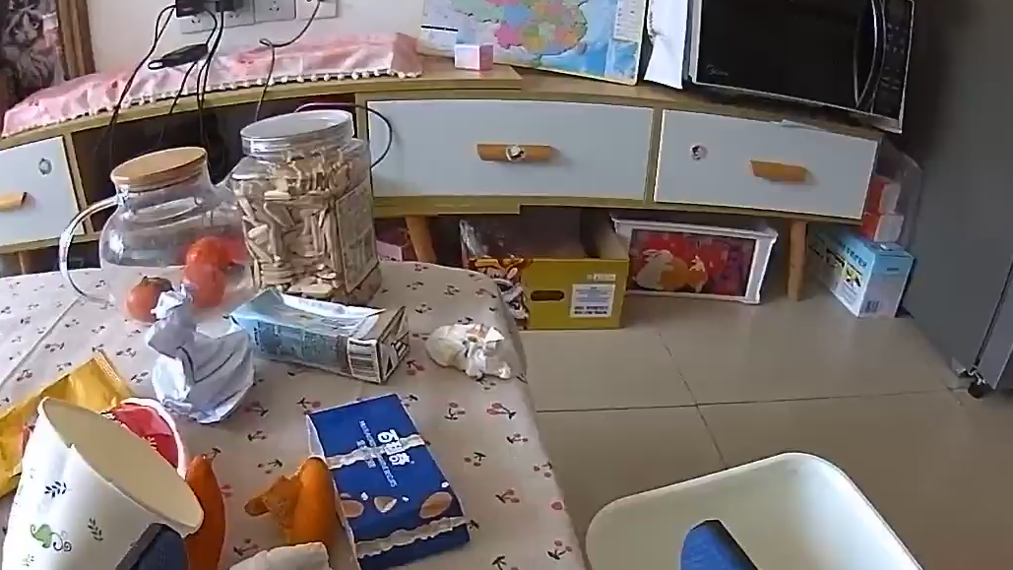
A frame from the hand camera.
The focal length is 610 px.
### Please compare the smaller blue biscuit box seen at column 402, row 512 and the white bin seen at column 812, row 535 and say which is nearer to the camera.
That would be the smaller blue biscuit box.

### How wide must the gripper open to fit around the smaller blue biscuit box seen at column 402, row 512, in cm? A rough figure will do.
roughly 5 centimeters

